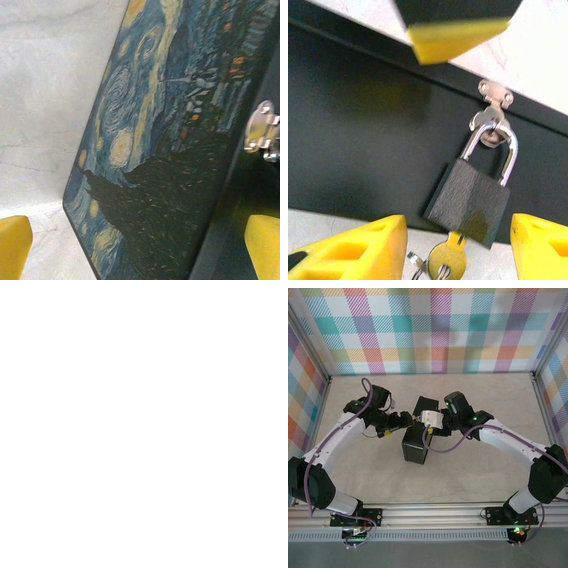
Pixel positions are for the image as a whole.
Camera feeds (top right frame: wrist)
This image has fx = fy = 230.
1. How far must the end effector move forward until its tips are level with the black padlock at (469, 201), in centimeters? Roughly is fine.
About 2 centimeters, forward only.
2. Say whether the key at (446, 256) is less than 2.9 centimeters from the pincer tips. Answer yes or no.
Yes.
